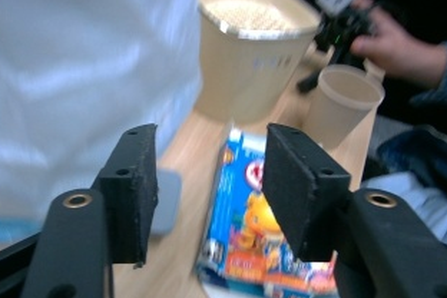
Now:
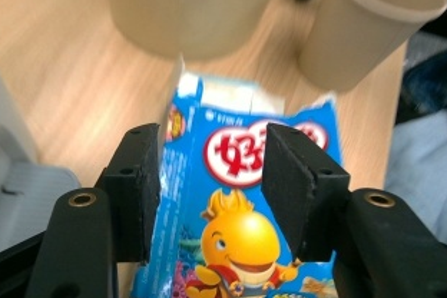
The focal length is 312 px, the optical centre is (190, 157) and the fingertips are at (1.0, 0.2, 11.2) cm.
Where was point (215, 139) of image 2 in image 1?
[251, 166]
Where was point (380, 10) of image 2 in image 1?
[343, 102]
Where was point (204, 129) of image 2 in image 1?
[244, 160]
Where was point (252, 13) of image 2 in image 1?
[272, 98]
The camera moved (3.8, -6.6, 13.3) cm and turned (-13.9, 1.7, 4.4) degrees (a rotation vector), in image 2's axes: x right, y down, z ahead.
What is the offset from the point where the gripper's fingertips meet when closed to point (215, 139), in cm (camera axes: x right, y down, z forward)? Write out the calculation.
In image 1: (251, 166)
Lens distortion: small
With the camera's turn undone = (251, 166) rotated by (13.9, -1.7, -4.4) degrees = (240, 85)
Shift in y = 85 - 139 = -54 px
Pixels from centre = 85 - 157 = -72 px
Depth = (focal length * move down - pixels from centre * move ahead) / shift = (312 * (-6.6) - (-72) * 13.3) / (-54) = (-2059.2 - (-957.6)) / (-54) = -1101.6 / (-54) = 20.4 cm
Right of the camera = (x - centre x) * depth / focal length = (215 - 190) * 20.4 / 312 = 1.6 cm
Down from the camera = (y - centre y) * depth / focal length = (139 - 157) * 20.4 / 312 = -1.2 cm
From the fingertips = (right, down, depth) - fingertips = (1.6, -1.2, 20.4) - (1.0, 0.2, 11.2) = (0.6, -1.4, 9.2) cm
Would closing now pinch that exact spot? no
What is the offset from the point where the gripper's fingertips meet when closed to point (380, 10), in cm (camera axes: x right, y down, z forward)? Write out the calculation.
In image 1: (343, 102)
Lens distortion: small
With the camera's turn undone = (343, 102) rotated by (13.9, -1.7, -4.4) degrees = (336, 8)
Shift in x = 336 - 380 = -44 px
Pixels from centre = 336 - 190 = 146 px
Depth = (focal length * move right - pixels from centre * move ahead) / shift = (312 * 3.8 - 146 * 13.3) / (-44) = (1185.6 - 1941.8) / (-44) = -756.2 / (-44) = 17.2 cm
Right of the camera ~ 10.6 cm
Down from the camera ~ -8.2 cm
From the fingertips = (right, down, depth) - fingertips = (10.6, -8.2, 17.2) - (1.0, 0.2, 11.2) = (9.6, -8.4, 6.0) cm
Would closing now pinch that exact spot? no
